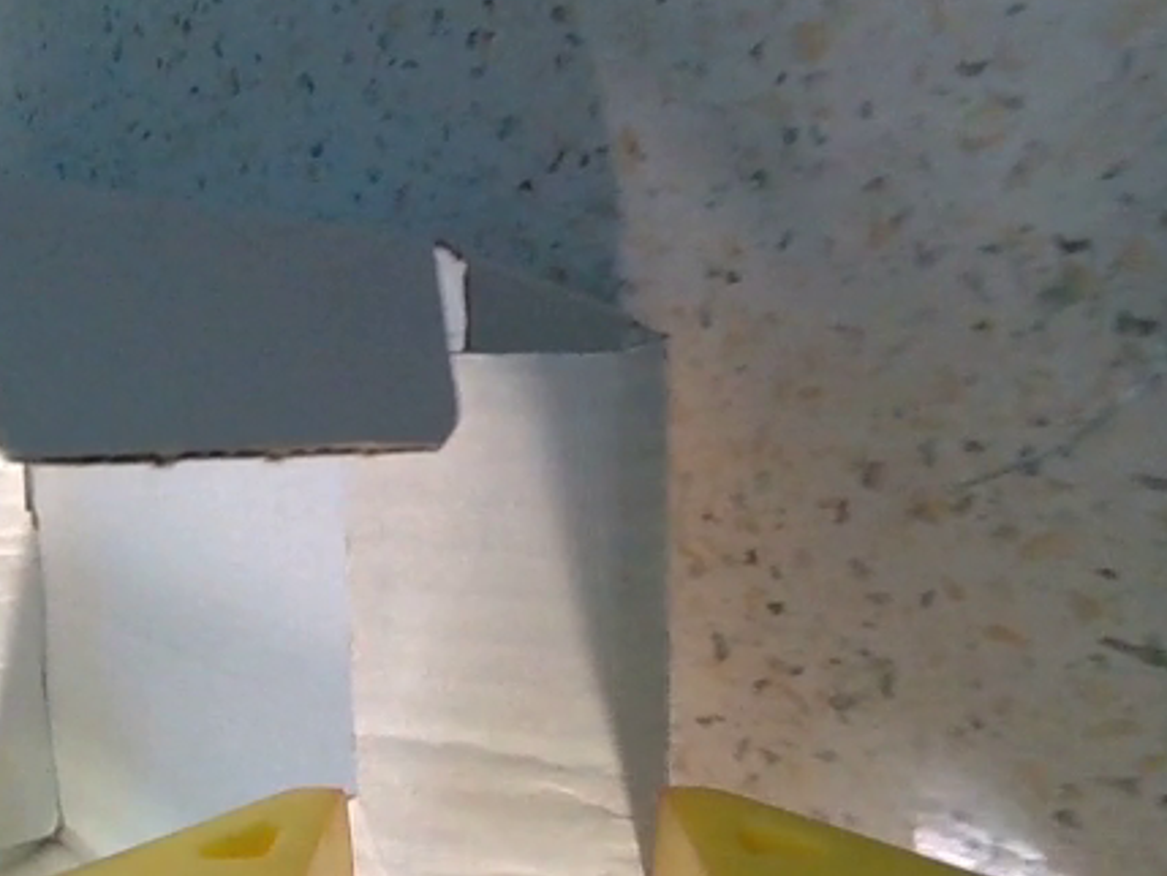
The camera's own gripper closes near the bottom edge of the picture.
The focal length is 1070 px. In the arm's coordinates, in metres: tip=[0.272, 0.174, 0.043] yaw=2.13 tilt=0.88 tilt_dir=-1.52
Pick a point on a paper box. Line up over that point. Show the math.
Paper box: pixel (308, 578)
Going straight down, the gripper lands at: (643, 780)
Gap right in the image ~ -0.083 m
Gap up in the image ~ 0.006 m
Image right, in the arm's axes = (cos(yaw), sin(yaw)) = (cos(2.13), sin(2.13)) = (-0.531, 0.848)
Image up, in the arm's axes = (-sin(yaw), cos(yaw)) = (-0.848, -0.531)
Move = gap right * image right + gap up * image up = -0.083 * (-0.531, 0.848) + 0.006 * (-0.848, -0.531) = (0.039, -0.074) m
Target = tip + move = (0.272, 0.174) + (0.039, -0.074) = (0.311, 0.100) m
Length of the move = sqrt(0.039**2 + (-0.074)**2) = 0.084 m
Lined up before moving (within 0.02 m)? 0.084 >= 0.02, so no
